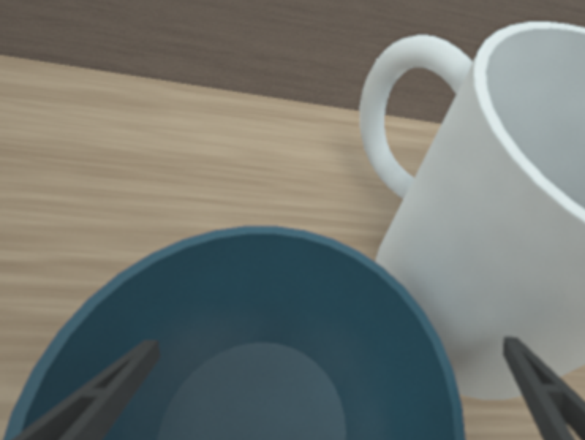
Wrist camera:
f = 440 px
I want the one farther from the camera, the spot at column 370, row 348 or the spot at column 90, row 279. spot at column 90, row 279
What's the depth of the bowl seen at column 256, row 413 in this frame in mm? 146
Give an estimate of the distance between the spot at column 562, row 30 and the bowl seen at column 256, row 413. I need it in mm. 151
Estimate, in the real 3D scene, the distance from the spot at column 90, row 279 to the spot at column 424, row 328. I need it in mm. 117
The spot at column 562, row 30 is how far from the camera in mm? 118
